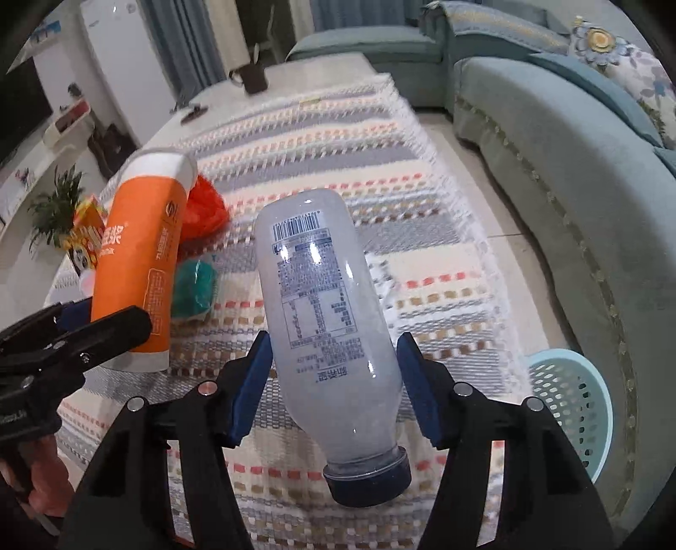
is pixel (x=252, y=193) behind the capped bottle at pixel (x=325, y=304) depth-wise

Yes.

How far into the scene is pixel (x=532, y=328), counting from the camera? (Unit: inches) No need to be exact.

About 20 inches.

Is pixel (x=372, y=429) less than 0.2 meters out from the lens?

Yes.

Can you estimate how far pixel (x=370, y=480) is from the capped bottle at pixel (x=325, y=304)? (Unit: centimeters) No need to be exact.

About 8 centimeters.

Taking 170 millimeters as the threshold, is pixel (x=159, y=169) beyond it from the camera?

No.

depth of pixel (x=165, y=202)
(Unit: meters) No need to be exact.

About 0.11 meters.

